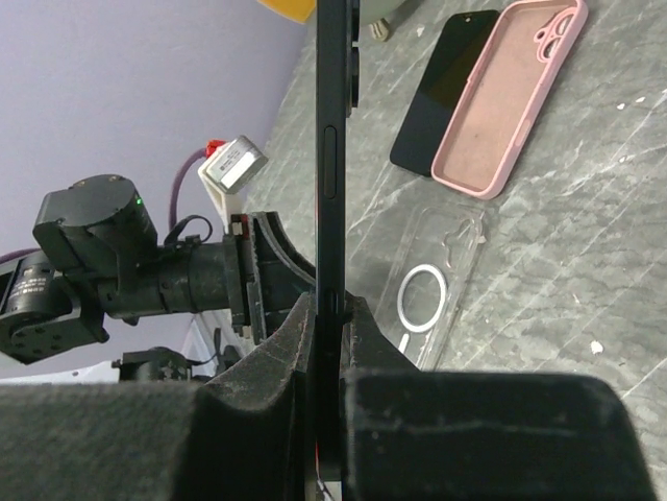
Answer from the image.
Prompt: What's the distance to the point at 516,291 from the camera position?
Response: 293 millimeters

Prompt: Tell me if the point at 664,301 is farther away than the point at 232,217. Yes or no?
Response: no

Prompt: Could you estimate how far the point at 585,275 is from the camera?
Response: 257 millimeters

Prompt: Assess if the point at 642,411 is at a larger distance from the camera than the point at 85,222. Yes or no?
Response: no

